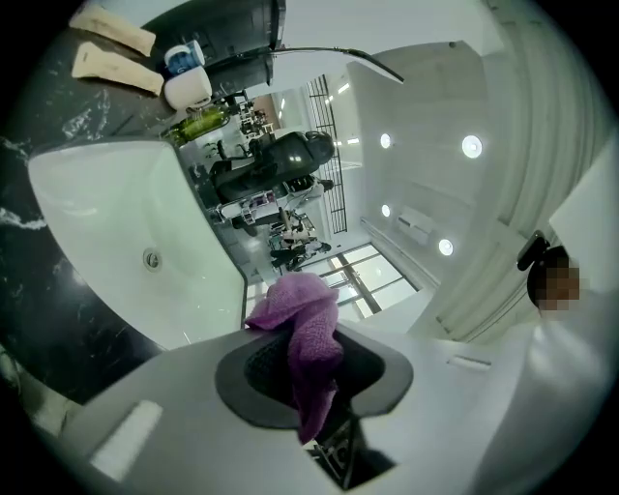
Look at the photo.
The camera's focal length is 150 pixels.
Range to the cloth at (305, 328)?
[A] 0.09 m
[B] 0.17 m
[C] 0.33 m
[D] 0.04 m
A
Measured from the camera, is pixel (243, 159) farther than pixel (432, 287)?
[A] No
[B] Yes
A
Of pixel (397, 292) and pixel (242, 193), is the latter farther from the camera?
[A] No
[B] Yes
A
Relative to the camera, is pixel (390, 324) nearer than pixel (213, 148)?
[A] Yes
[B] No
B
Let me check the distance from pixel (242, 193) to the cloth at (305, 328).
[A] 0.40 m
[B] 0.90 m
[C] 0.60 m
B
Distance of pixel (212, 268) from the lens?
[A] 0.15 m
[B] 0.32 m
B
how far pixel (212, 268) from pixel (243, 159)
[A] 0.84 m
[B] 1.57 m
A
